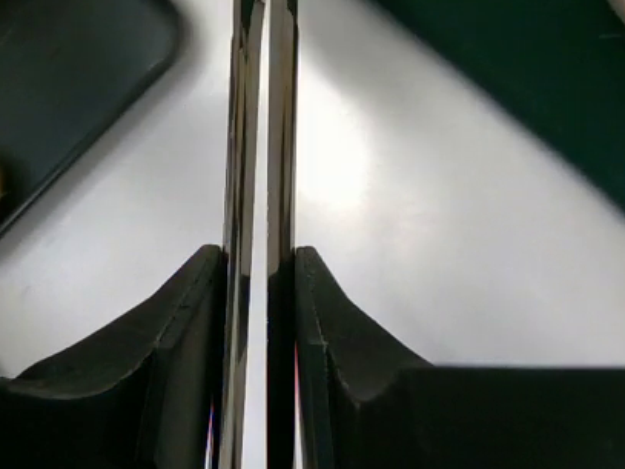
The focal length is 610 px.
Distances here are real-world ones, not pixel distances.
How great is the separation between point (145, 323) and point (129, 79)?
13.08 inches

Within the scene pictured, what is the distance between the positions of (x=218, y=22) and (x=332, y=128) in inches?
4.18

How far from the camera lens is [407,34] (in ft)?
1.177

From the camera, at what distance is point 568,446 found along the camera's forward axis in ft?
0.108

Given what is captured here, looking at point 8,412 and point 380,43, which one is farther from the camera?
point 380,43

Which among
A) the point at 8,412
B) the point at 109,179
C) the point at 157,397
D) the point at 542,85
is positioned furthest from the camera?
the point at 109,179

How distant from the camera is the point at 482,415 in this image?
0.034 metres

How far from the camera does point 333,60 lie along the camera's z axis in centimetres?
36.6

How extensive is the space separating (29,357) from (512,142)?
0.330m

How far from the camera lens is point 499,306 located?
340 mm

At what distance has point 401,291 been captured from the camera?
0.351 metres

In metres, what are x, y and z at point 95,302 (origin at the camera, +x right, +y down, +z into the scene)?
(-0.140, 0.043, 0.386)

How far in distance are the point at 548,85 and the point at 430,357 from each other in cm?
16.5

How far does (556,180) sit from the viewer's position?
33.9 cm

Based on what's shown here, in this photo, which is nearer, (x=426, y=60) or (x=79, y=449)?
(x=79, y=449)

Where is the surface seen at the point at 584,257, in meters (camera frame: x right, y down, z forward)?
(0.146, 0.012, 0.334)

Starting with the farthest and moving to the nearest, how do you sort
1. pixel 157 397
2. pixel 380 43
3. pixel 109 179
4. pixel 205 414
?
pixel 109 179, pixel 380 43, pixel 205 414, pixel 157 397

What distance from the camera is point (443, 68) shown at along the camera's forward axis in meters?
0.354

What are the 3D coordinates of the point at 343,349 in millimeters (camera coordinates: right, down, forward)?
(4, 16, 85)

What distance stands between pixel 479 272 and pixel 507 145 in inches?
2.91

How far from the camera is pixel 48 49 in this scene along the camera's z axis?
405mm

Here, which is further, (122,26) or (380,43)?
(122,26)

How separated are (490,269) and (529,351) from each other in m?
0.047
